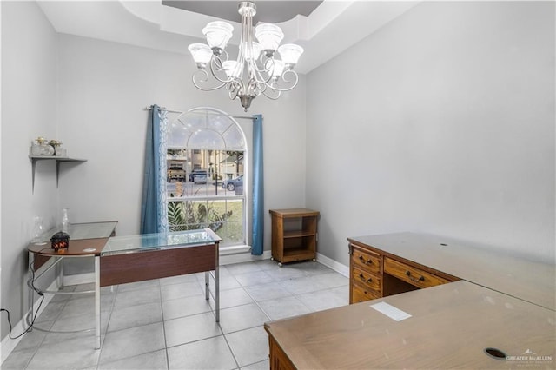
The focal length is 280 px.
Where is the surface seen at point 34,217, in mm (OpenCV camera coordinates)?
(-2304, 308, 2680)

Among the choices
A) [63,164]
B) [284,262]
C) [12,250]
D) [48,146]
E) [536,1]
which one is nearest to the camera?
[536,1]

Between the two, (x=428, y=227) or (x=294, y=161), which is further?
(x=294, y=161)

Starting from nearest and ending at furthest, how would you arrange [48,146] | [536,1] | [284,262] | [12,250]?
[536,1] → [12,250] → [48,146] → [284,262]

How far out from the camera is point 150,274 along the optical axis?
94.6 inches

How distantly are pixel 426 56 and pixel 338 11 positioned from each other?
39.6 inches

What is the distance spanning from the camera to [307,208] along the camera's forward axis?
4.71 meters

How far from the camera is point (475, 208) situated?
2277 mm

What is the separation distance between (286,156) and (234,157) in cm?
87

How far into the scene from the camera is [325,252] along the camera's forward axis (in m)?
4.32

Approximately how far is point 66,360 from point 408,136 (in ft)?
11.4

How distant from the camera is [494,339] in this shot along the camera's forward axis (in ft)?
3.38

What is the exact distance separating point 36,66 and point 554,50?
13.9 feet

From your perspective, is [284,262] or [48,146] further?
[284,262]

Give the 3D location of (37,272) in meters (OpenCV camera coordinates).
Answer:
(-2.41, 0.87, 2.84)

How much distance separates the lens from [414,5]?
279cm

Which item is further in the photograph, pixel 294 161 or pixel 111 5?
pixel 294 161

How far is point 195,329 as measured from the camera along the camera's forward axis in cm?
251

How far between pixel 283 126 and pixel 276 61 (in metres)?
2.19

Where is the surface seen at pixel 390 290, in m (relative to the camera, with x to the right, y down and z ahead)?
(0.90, 0.84, 2.26)

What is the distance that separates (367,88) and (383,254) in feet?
7.01

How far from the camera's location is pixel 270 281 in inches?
143

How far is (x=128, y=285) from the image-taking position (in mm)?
3488
